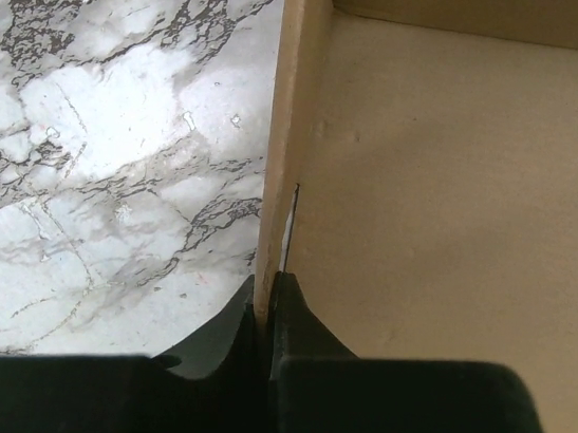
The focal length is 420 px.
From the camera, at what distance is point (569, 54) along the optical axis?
14.9 cm

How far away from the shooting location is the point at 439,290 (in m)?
0.168

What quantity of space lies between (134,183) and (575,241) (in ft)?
0.570

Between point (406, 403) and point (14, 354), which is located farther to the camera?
point (14, 354)

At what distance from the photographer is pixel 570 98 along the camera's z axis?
15.2cm

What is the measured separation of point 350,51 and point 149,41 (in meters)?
0.072

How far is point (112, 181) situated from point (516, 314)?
0.558ft

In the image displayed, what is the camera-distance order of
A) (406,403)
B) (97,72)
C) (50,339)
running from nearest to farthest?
(406,403) → (97,72) → (50,339)

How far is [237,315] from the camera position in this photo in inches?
3.96

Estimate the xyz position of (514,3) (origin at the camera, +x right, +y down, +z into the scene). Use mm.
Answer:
(67, -63, 125)

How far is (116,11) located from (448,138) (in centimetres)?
12.8

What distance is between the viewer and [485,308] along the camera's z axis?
0.553 ft

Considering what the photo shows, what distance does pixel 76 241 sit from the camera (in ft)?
0.538

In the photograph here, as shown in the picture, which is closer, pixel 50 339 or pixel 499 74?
pixel 499 74

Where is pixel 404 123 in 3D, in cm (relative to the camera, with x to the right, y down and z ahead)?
(4.3, -3.5, 15.7)

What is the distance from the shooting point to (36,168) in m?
0.158

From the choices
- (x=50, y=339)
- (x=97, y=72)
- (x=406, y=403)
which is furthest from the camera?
(x=50, y=339)

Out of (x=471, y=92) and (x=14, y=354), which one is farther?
(x=14, y=354)

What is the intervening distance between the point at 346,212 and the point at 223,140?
2.16 inches

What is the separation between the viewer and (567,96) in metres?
0.152

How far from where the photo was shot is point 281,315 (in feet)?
0.330

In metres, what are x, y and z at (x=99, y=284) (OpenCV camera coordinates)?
(-0.077, 0.028, 0.168)

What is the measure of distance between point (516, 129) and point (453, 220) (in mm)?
40
